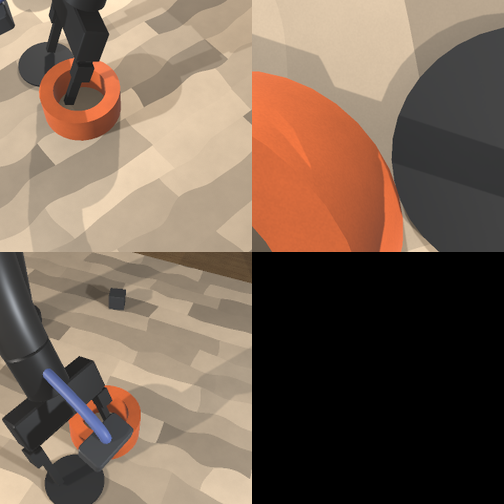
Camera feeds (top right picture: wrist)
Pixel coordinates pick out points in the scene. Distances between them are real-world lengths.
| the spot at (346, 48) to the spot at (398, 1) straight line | 24 millimeters |
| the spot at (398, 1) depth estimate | 128 millimeters |
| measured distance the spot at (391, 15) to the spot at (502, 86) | 43 millimeters |
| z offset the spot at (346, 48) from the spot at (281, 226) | 34 millimeters |
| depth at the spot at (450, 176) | 135 millimeters |
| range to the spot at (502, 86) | 123 millimeters |
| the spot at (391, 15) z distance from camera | 130 millimeters |
